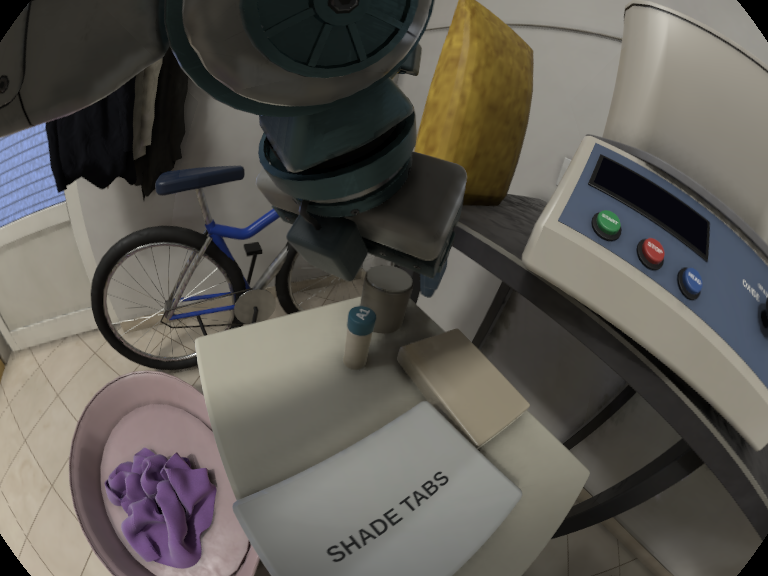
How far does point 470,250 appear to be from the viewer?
0.928 feet

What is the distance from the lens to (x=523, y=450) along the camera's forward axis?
0.20m

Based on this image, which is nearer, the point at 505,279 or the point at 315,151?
the point at 315,151

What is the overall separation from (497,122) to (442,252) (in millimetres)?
270

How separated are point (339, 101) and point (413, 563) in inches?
8.25

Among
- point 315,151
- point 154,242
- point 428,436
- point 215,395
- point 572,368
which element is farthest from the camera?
point 572,368

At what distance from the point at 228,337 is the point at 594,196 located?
1.158 feet

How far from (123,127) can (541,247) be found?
937mm

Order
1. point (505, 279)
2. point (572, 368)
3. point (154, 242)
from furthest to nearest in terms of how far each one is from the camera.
point (572, 368)
point (154, 242)
point (505, 279)

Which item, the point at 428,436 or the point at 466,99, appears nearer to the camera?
the point at 428,436

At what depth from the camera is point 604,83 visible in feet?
1.31

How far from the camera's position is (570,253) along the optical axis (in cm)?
15.8

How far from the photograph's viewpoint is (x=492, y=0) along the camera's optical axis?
1.685 feet

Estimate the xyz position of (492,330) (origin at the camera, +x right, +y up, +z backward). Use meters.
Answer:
(0.383, -0.150, -0.912)

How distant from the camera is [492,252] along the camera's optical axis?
0.26 meters

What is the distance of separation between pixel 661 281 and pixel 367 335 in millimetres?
233

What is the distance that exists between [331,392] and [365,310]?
78mm

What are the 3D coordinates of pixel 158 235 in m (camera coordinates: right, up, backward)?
(-0.610, 0.142, -0.559)

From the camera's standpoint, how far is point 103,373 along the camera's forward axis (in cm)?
66.5

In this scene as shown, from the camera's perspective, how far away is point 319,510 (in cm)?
11.6

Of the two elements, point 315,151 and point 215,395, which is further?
point 215,395

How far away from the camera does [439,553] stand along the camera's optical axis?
0.10 m

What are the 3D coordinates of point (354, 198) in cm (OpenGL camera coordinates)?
(-1.2, 3.7, -10.9)
